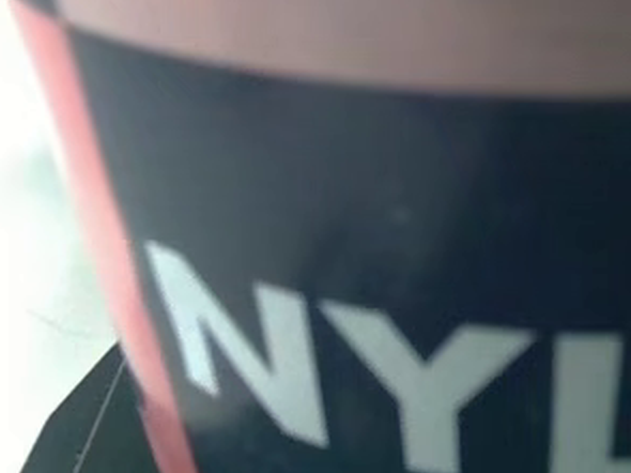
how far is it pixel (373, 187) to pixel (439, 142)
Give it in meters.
That's roughly 0.004 meters.
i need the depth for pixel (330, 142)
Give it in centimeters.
4.0 centimeters or so.
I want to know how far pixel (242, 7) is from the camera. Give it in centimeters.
Around 3.8 centimeters.
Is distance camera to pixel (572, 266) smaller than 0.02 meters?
No
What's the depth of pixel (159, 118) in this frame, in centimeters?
Pixel (159, 118) sits about 4.4 centimeters away.
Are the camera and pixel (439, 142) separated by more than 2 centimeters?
Yes
